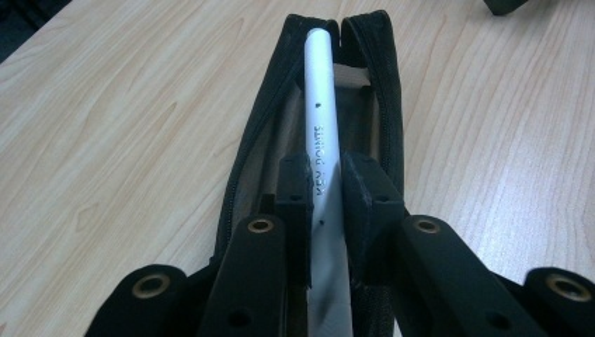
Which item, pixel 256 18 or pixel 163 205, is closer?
pixel 163 205

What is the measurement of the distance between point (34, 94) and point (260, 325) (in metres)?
0.322

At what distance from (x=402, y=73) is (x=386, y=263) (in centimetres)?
18.1

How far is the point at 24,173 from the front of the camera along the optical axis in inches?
9.01

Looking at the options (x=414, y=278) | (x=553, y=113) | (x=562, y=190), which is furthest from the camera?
(x=553, y=113)

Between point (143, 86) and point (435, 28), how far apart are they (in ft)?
0.787

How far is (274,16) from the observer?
26.6 centimetres

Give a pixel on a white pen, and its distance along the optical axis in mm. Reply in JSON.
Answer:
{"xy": [322, 132], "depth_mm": 114}

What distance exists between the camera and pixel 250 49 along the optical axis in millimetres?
253

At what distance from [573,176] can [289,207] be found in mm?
194

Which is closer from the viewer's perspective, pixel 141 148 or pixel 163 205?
pixel 163 205

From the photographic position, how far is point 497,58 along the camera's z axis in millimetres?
220

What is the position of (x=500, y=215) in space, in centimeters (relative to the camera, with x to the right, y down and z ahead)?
(11.7, 2.7, 17.4)

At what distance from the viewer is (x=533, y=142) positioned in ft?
0.623

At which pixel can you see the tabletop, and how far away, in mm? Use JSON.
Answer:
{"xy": [126, 127], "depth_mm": 235}

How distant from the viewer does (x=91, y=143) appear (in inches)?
9.17

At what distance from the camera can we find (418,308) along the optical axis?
62mm

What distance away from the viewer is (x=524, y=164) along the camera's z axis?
18.5 centimetres

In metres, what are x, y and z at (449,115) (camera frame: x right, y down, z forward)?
(0.103, -0.036, 0.205)

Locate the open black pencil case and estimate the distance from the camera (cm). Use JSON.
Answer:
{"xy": [382, 98], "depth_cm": 13.1}
